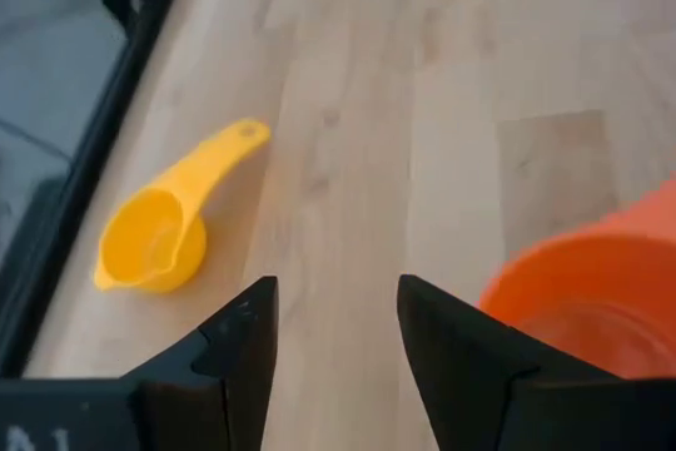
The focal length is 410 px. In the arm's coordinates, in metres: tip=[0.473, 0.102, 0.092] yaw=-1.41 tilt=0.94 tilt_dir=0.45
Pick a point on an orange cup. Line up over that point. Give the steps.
Orange cup: pixel (600, 301)
Where the gripper would land: (400, 369)
Offset right in the image ≈ 0.085 m
Offset up in the image ≈ 0.019 m
Image right, in the arm's axes = (cos(yaw), sin(yaw)) = (cos(-1.41), sin(-1.41)) = (0.160, -0.987)
Image up, in the arm's axes = (-sin(yaw), cos(yaw)) = (0.987, 0.160)
Move = offset right × image right + offset up × image up = 0.085 × (0.160, -0.987) + 0.019 × (0.987, 0.160) = (0.032, -0.081) m
New position = tip + move = (0.473, 0.102) + (0.032, -0.081) = (0.505, 0.021) m
Distance to move = √(0.032² + (-0.081)²) = 0.087 m
Lined up already (within 0.02 m)? 0.087 ≥ 0.02, so no
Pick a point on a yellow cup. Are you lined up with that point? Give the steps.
Yellow cup: pixel (159, 234)
Where the gripper would land: (400, 369)
Offset right in the image ≈ -0.137 m
Offset up in the image ≈ 0.089 m
Image right, in the arm's axes = (cos(yaw), sin(yaw)) = (cos(-1.41), sin(-1.41)) = (0.160, -0.987)
Image up, in the arm's axes = (-sin(yaw), cos(yaw)) = (0.987, 0.160)
Move = offset right × image right + offset up × image up = -0.137 × (0.160, -0.987) + 0.089 × (0.987, 0.160) = (0.066, 0.149) m
New position = tip + move = (0.473, 0.102) + (0.066, 0.149) = (0.539, 0.251) m
Distance to move = √(0.066² + 0.149²) = 0.163 m
Lined up (within 0.02 m)? 0.163 ≥ 0.02, so no
